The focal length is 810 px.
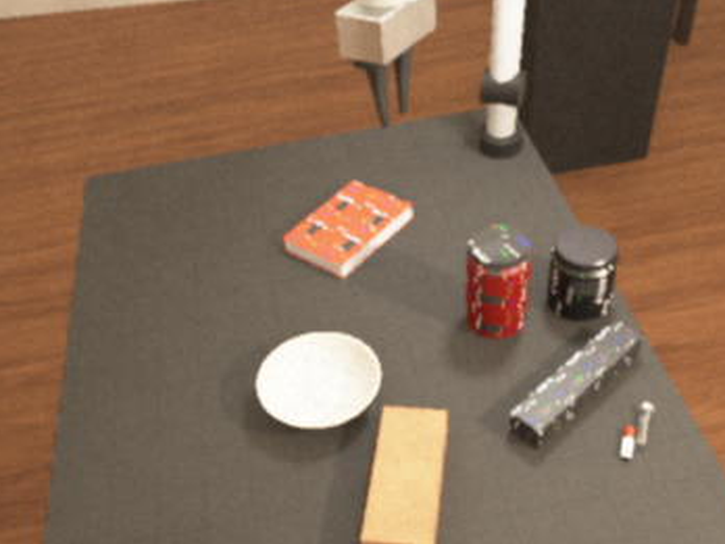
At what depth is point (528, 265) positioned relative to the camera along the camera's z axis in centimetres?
102.8

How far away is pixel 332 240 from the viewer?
1245 millimetres

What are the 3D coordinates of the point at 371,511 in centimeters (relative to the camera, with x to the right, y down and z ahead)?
(1.1, 26.3, 86.8)

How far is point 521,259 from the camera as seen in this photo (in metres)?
1.01

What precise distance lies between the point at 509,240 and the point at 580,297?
0.13m

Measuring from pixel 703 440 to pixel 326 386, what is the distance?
1.522ft

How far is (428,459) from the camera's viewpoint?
91.3 cm

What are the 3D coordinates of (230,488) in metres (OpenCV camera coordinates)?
(-0.158, 0.261, 0.951)

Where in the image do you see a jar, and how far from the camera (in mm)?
(496, 280), 1020 mm

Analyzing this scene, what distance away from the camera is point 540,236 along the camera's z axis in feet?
4.09

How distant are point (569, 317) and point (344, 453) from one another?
0.36 metres

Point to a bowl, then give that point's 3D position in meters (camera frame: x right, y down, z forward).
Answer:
(319, 380), at (-0.056, 0.146, 1.063)

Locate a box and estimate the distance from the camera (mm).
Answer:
(573,384), 980 mm

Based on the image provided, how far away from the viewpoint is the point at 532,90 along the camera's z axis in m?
2.41

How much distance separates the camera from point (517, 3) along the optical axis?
126.0cm

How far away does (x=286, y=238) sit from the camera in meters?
1.26
